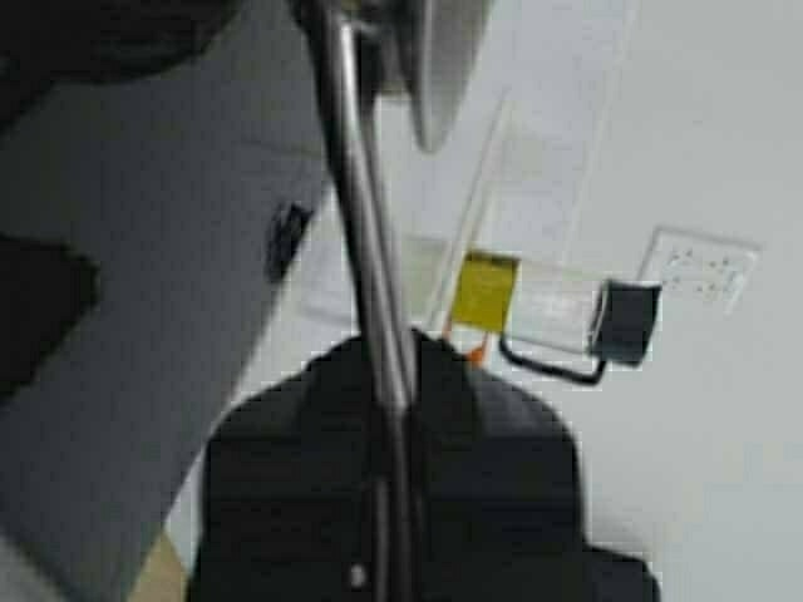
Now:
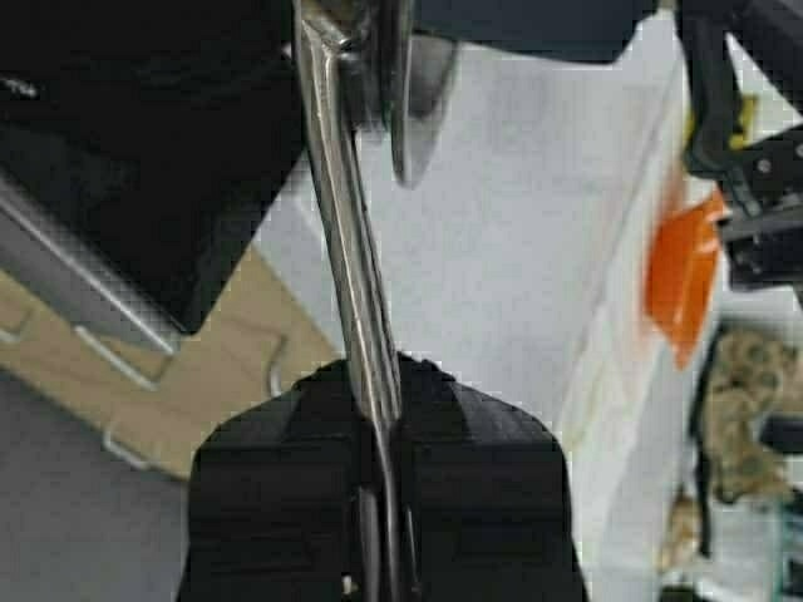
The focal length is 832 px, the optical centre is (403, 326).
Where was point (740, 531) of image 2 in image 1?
out of view
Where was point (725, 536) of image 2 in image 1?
out of view
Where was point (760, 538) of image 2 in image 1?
out of view
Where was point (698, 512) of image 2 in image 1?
out of view
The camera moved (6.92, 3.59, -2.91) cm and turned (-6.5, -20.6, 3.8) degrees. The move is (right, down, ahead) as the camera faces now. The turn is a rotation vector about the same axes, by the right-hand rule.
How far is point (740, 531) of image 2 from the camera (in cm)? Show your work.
Same point in image 1: out of view, so can't triangulate
Depth ≈ 128.1 cm
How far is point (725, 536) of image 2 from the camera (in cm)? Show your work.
Same point in image 1: out of view, so can't triangulate
Depth ≈ 128.1 cm
